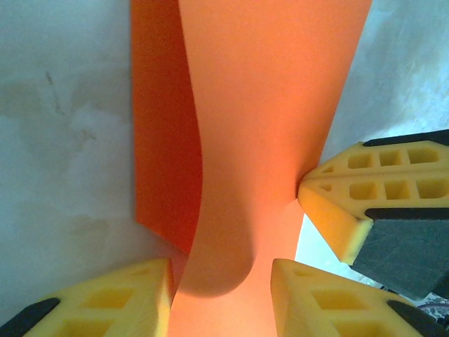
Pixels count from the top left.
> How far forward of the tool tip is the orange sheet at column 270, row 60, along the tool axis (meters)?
0.03
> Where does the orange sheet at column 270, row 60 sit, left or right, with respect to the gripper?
right
